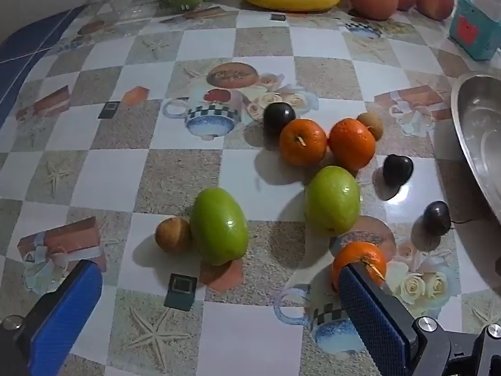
1. With x increasing toward the image's left edge, which of the green fruit at <218, 224> or the small brown kiwi-like fruit at <369, 119> has the larger x?
(A) the small brown kiwi-like fruit
(B) the green fruit
B
2. If the small brown kiwi-like fruit at <369, 119> were mistakenly moved to exactly where the green fruit at <218, 224> is, would it shift to the right or left?
(A) right
(B) left
B
